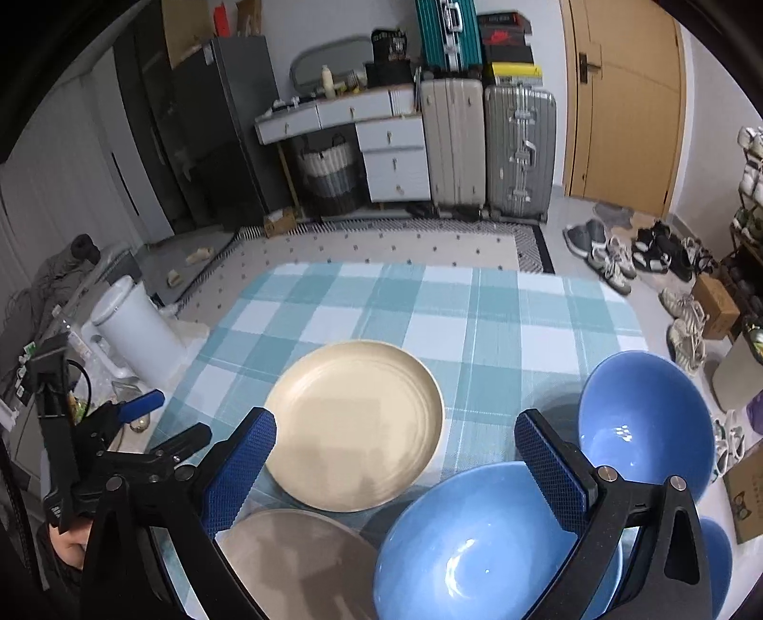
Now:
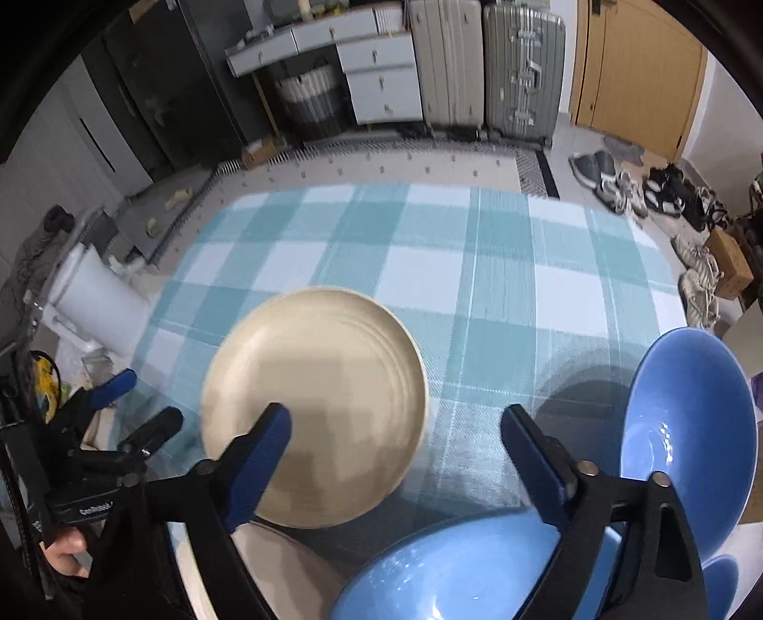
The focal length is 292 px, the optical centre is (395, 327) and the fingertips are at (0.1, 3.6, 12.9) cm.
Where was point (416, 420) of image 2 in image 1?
[434, 434]
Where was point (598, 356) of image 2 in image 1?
[570, 387]
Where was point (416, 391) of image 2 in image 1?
[435, 414]
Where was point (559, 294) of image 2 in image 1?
[541, 344]
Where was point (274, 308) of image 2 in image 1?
[323, 355]
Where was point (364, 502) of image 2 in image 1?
[389, 493]
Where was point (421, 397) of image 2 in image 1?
[439, 418]
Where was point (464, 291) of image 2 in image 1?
[468, 346]
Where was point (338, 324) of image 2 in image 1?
[375, 368]
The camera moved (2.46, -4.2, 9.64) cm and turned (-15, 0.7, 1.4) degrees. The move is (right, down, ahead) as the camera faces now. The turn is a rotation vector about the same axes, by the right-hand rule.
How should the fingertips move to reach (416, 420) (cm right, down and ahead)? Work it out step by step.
Same point in image 1: (434, 434)
Lens distortion: small
With the camera's turn undone = (434, 434) rotated by (15, -0.7, -1.4) degrees = (430, 352)
Shift in y = 352 - 420 = -68 px
Pixels from centre = 352 - 327 = 25 px
Depth = (focal length × move down - pixels from centre × move ahead) / shift = (292 × (-4.2) - 25 × 9.64) / (-68) = (-1226.4 - 241) / (-68) = -1467.4 / (-68) = 21.6 cm
Right of the camera ≈ 1.6 cm
Down from the camera ≈ 7.2 cm
Offset = (right, down, depth) - fingertips = (1.6, 7.2, 21.6) - (0.1, 3.6, 12.9) = (1.5, 3.6, 8.7) cm
If I closed now, would that point be between the fingertips? no
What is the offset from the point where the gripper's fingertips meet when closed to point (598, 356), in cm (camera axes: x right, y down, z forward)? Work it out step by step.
Same point in image 1: (570, 387)
Lens distortion: too large to triangulate
Depth by eye ≈ 23.0 cm
Right of the camera ≈ 19.4 cm
Down from the camera ≈ 2.8 cm
Offset = (right, down, depth) - fingertips = (19.4, 2.8, 23.0) - (0.1, 3.6, 12.9) = (19.3, -0.8, 10.1) cm
If I closed now, would that point be between the fingertips? no
